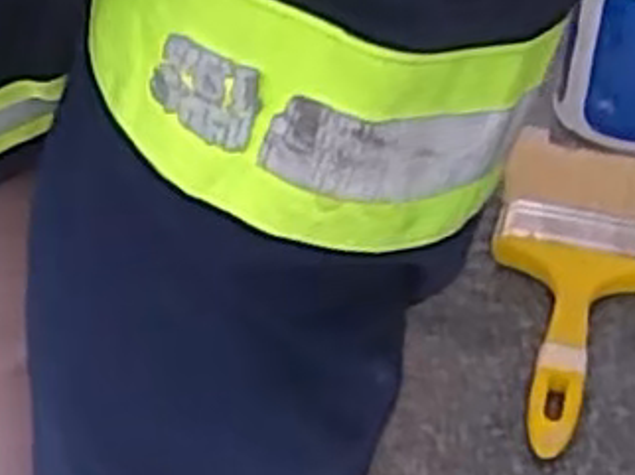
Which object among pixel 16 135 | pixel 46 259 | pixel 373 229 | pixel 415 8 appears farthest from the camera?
pixel 16 135

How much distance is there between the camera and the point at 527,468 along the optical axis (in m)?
0.62

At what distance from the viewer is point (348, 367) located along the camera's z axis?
0.947 ft

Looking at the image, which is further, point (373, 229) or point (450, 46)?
point (373, 229)

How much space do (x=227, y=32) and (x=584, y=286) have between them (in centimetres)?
51.1

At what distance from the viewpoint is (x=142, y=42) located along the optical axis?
0.765ft

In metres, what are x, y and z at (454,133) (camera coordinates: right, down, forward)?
(0.026, -0.020, 0.239)

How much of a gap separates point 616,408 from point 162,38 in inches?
18.85

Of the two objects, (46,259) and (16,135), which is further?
(16,135)

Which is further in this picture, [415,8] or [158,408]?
[158,408]

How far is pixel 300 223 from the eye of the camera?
0.802ft

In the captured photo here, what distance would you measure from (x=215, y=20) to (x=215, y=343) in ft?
0.23

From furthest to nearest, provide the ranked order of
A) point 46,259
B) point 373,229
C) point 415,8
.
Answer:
point 46,259
point 373,229
point 415,8

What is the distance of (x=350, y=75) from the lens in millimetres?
220

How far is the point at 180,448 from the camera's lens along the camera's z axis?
0.28 meters

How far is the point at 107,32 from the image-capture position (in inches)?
9.88

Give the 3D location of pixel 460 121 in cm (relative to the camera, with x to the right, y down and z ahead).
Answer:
(2.7, -2.2, 23.8)

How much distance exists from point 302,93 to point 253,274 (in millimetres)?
43

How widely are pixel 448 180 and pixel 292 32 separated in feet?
0.16

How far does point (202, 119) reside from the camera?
233 millimetres

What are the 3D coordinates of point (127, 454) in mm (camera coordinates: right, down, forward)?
(-43, 49, 283)

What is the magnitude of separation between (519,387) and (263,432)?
1.281ft

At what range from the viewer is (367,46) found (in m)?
0.22
